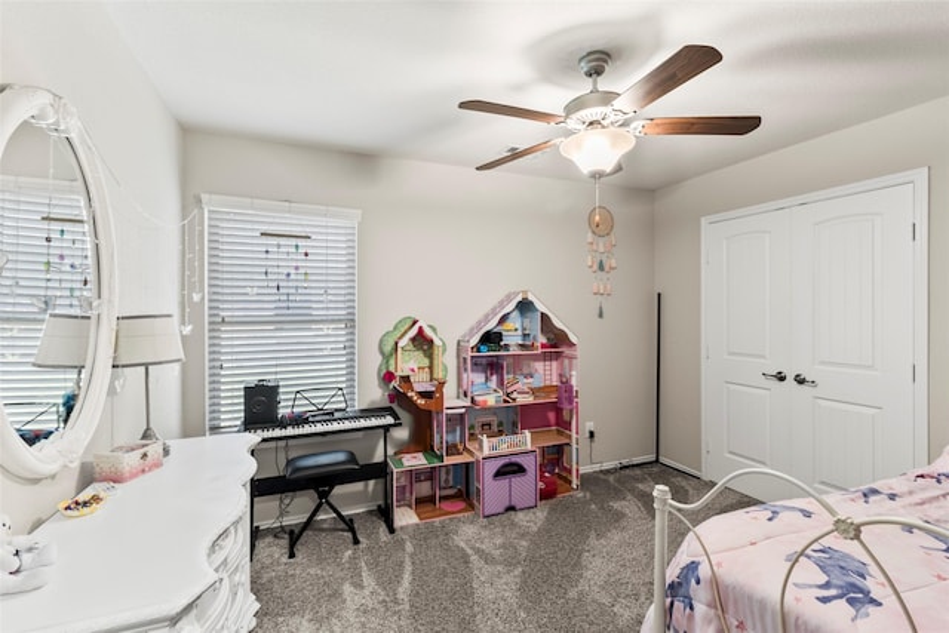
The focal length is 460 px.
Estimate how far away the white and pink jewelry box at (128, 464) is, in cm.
153.2
